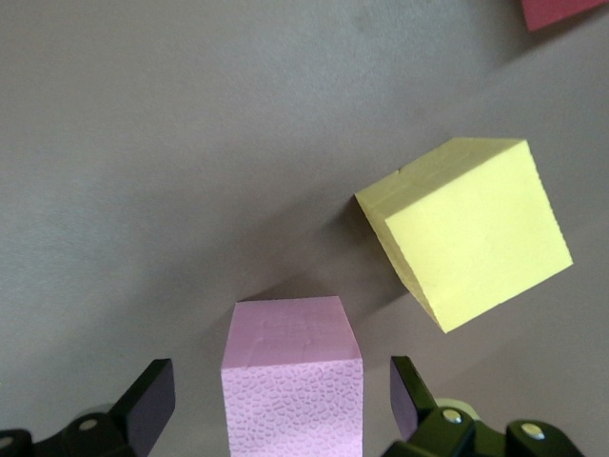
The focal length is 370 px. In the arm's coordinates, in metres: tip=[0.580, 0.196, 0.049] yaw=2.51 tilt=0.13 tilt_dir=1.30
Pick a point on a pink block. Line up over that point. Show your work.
Pink block: pixel (294, 376)
Spot straight below the gripper: (282, 364)
Gap right in the picture: about 0.005 m
Gap up in the picture: about 0.002 m
Picture right, in the arm's axes = (cos(yaw), sin(yaw)) = (cos(2.51), sin(2.51)) = (-0.807, 0.590)
Picture up, in the arm's axes = (-sin(yaw), cos(yaw)) = (-0.590, -0.807)
Move = gap right * picture right + gap up * picture up = 0.005 * (-0.807, 0.590) + 0.002 * (-0.590, -0.807) = (-0.005, 0.001) m
Target = tip + move = (0.580, 0.196) + (-0.005, 0.001) = (0.575, 0.197) m
Length of the move = sqrt((-0.005)^2 + 0.001^2) = 0.005 m
Already lined up (within 0.02 m)? 0.005 < 0.02, so yes
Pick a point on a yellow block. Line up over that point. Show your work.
Yellow block: pixel (472, 228)
Spot straight below the gripper: (282, 364)
Gap right in the picture: about 0.078 m
Gap up in the picture: about 0.062 m
Picture right, in the arm's axes = (cos(yaw), sin(yaw)) = (cos(2.51), sin(2.51)) = (-0.807, 0.590)
Picture up, in the arm's axes = (-sin(yaw), cos(yaw)) = (-0.590, -0.807)
Move = gap right * picture right + gap up * picture up = 0.078 * (-0.807, 0.590) + 0.062 * (-0.590, -0.807) = (-0.100, -0.004) m
Target = tip + move = (0.580, 0.196) + (-0.100, -0.004) = (0.480, 0.192) m
Length of the move = sqrt((-0.100)^2 + (-0.004)^2) = 0.100 m
Already lined up (within 0.02 m)? 0.100 >= 0.02, so no
